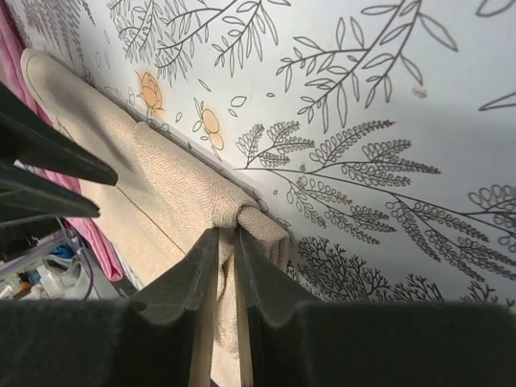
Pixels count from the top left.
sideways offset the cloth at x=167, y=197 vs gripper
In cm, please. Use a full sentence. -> The lateral shift required before the jaws line up with the cloth at x=167, y=197 is 2.8 cm left.
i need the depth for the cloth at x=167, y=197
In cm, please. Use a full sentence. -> The image puts the cloth at x=167, y=197 at a depth of 17.8 cm.
